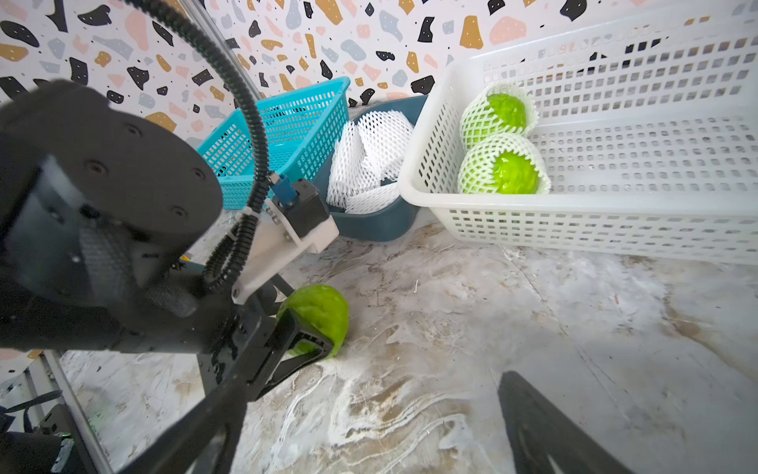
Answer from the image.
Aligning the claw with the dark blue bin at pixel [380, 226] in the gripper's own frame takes 0.6 centimeters to the right and 4.7 centimeters down.
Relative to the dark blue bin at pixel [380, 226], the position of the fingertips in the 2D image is lower.
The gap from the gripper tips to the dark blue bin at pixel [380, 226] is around 23.7 centimeters.
